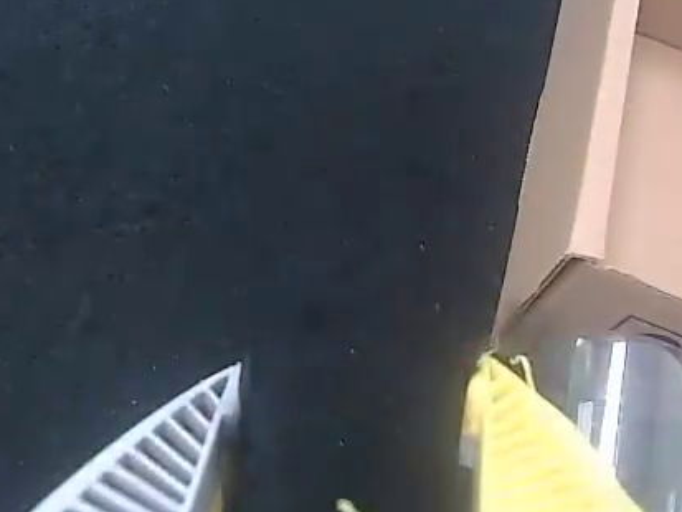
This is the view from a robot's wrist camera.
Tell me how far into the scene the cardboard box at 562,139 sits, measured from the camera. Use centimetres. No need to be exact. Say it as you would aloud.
Twenty-one centimetres
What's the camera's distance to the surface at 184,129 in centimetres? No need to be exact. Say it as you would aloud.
Twenty-three centimetres
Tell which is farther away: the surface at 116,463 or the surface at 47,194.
The surface at 47,194
